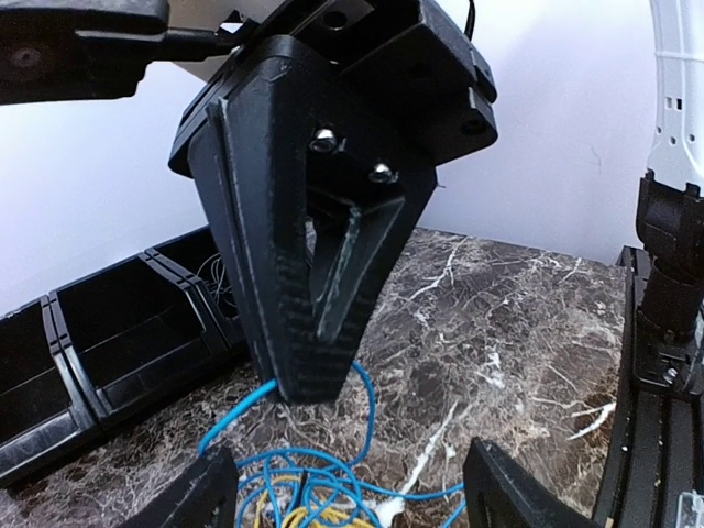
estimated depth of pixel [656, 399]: 0.210 m
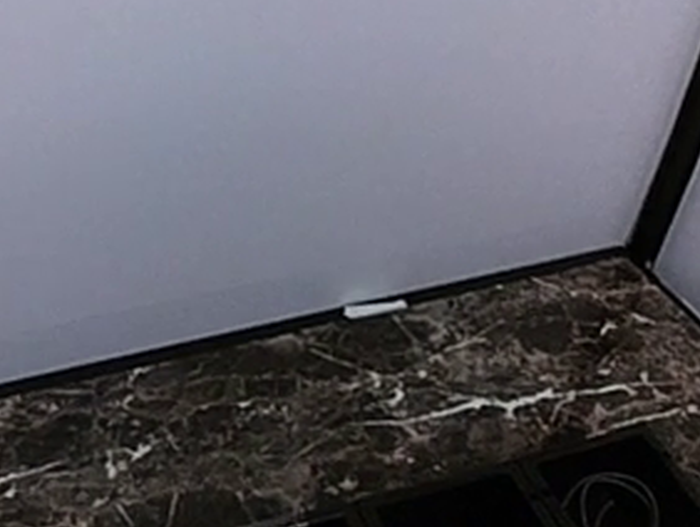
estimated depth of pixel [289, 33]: 0.620 m
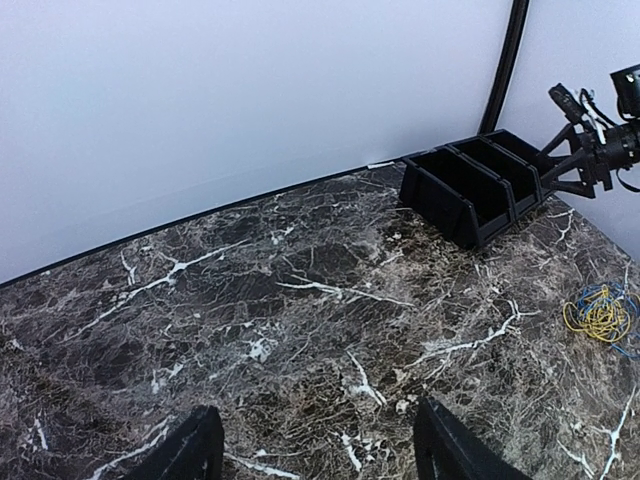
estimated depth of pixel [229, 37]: 0.387 m
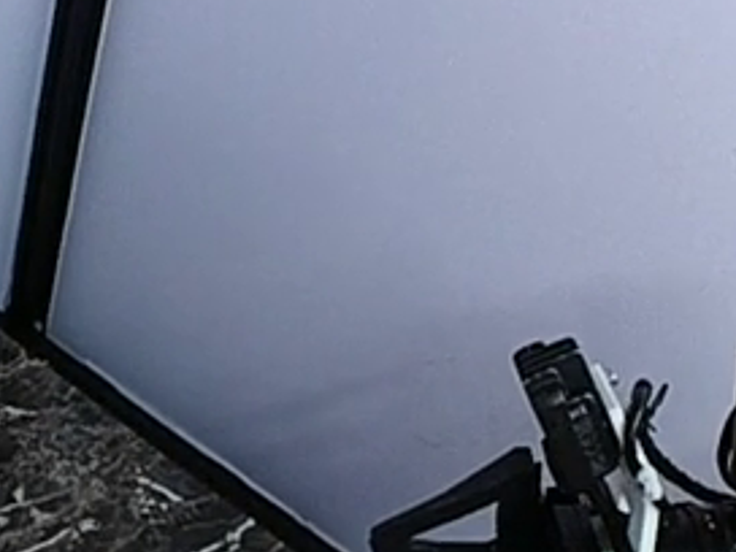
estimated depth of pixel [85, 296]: 0.827 m
